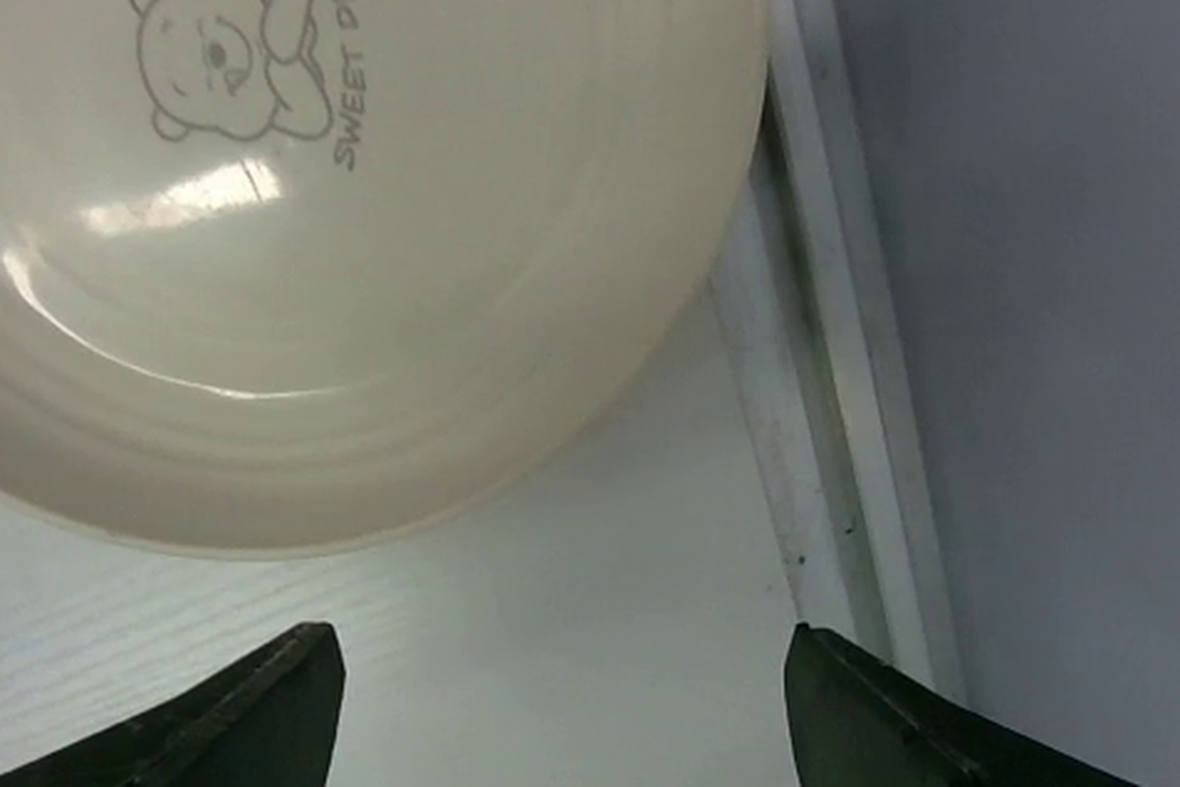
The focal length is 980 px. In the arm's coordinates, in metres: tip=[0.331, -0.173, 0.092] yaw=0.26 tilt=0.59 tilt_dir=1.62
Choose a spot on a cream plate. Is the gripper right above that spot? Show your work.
Cream plate: at (238, 236)
Going straight down, the gripper lands at: (510, 498)
Gap right in the picture ≈ -0.057 m
Gap up in the picture ≈ 0.061 m
Picture right, in the arm's axes = (cos(yaw), sin(yaw)) = (cos(0.26), sin(0.26)) = (0.966, 0.257)
Picture up, in the arm's axes = (-sin(yaw), cos(yaw)) = (-0.257, 0.966)
Move = gap right * picture right + gap up * picture up = -0.057 * (0.966, 0.257) + 0.061 * (-0.257, 0.966) = (-0.071, 0.044) m
Goal = tip + move = (0.331, -0.173) + (-0.071, 0.044) = (0.260, -0.129) m
Distance to move = sqrt((-0.071)^2 + 0.044^2) = 0.084 m
Lined up (within 0.02 m)? 0.084 >= 0.02, so no
